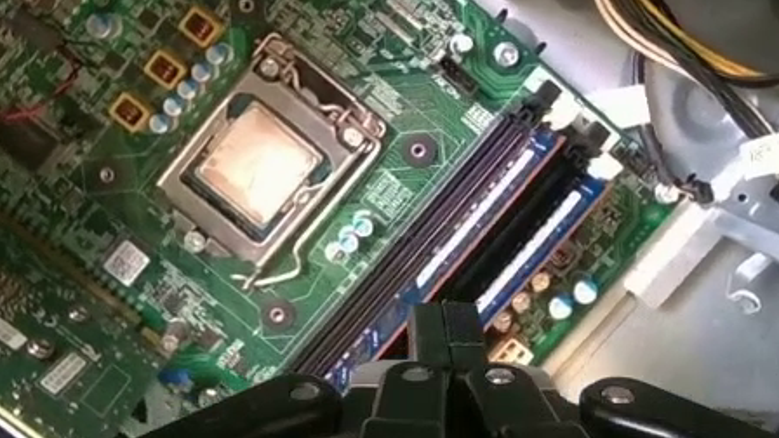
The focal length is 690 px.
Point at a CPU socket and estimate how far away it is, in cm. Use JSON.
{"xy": [265, 171], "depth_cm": 22.7}
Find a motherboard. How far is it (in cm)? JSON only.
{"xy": [199, 129], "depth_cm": 22.8}
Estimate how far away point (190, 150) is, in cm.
22.8
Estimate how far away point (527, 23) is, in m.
0.238
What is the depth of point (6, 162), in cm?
23.3
